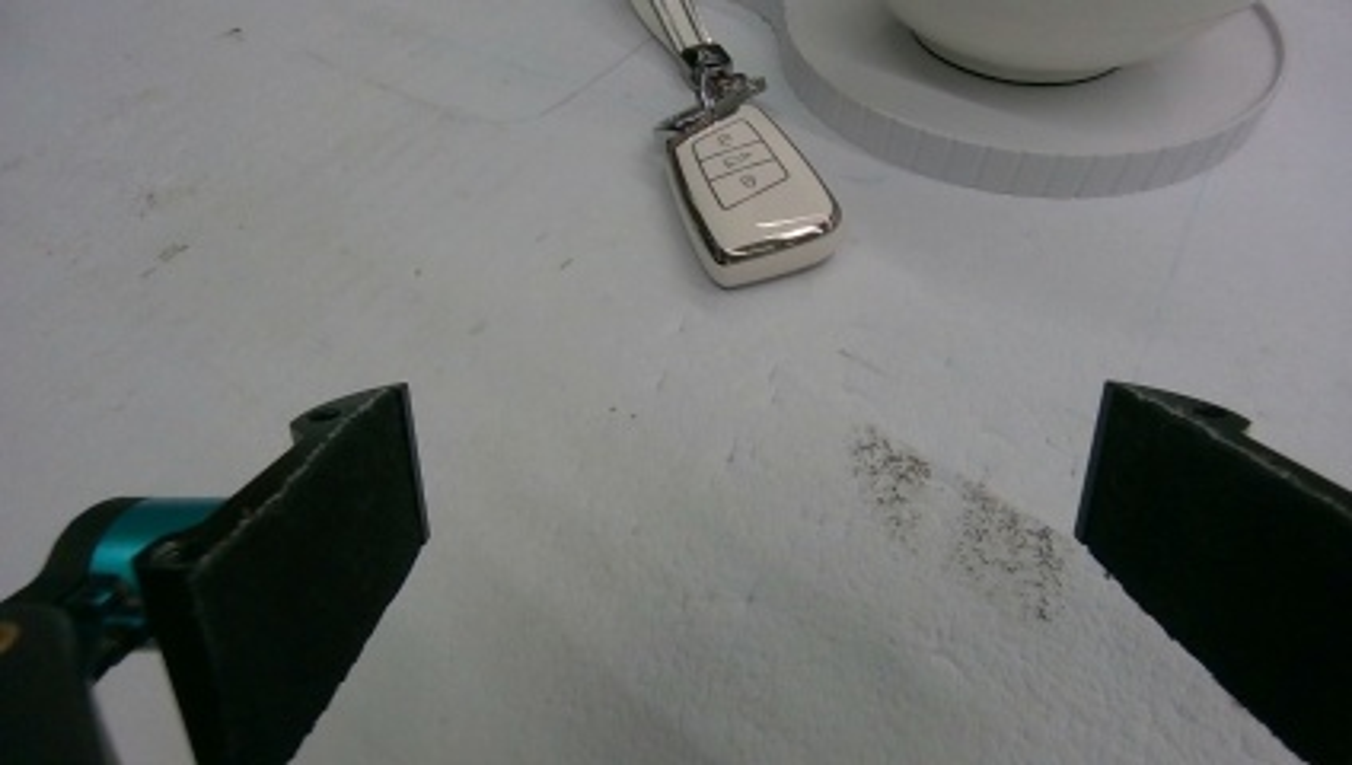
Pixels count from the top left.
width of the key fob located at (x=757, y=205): 4 centimetres
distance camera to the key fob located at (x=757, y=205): 19 centimetres
